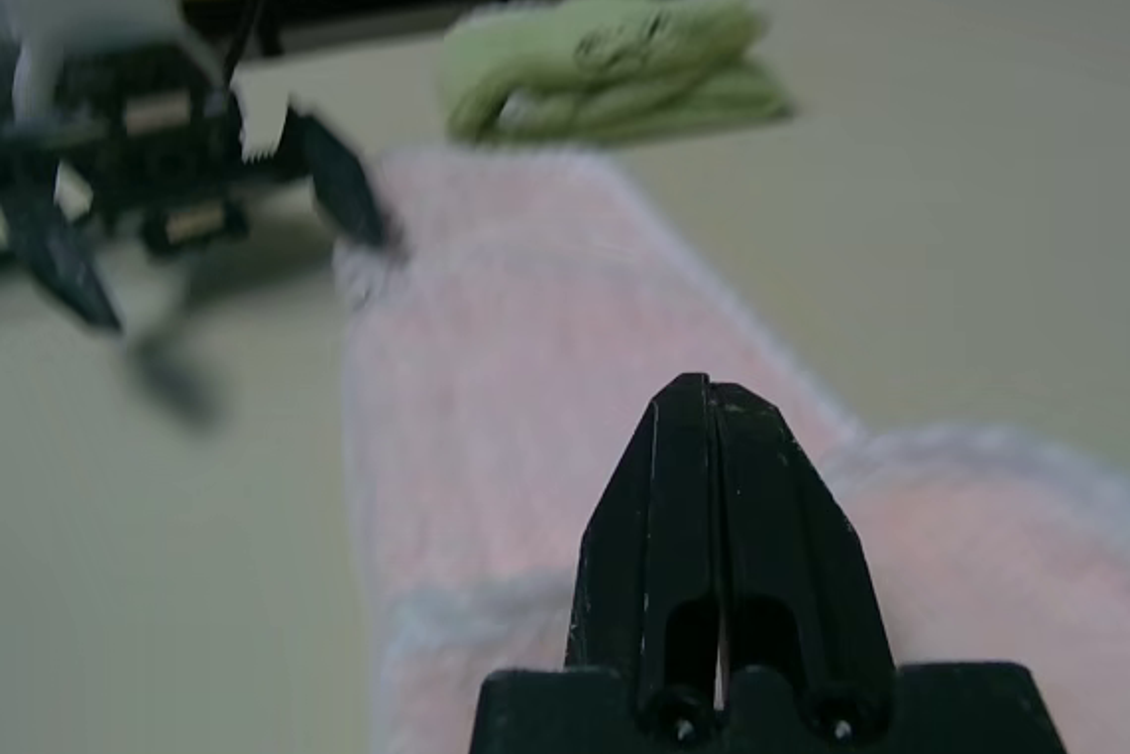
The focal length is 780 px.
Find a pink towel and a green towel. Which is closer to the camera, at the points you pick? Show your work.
Pink towel: at (512, 348), depth ≈ 23.4 cm
Green towel: at (601, 66), depth ≈ 37.7 cm
Depths: 23.4 < 37.7
Answer: pink towel
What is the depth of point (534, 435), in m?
0.204
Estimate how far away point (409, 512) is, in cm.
19.2
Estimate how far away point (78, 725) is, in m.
0.160
